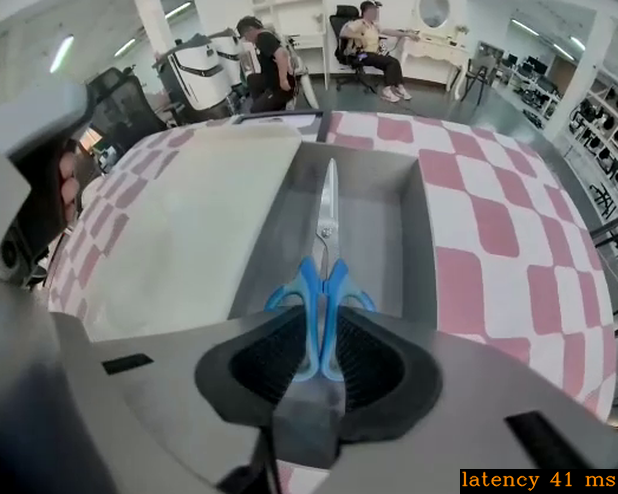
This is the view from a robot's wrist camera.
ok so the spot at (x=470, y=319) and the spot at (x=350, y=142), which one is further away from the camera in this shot spot at (x=350, y=142)
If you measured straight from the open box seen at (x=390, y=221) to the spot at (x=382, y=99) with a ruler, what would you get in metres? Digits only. 2.308
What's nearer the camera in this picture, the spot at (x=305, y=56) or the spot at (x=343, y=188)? spot at (x=343, y=188)
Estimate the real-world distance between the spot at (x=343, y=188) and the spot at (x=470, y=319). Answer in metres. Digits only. 0.186
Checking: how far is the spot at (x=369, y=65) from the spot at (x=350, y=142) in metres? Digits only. 2.290
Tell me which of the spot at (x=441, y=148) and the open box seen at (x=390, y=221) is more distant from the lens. spot at (x=441, y=148)
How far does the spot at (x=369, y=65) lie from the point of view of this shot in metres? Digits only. 1.376
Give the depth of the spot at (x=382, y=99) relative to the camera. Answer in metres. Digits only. 1.576
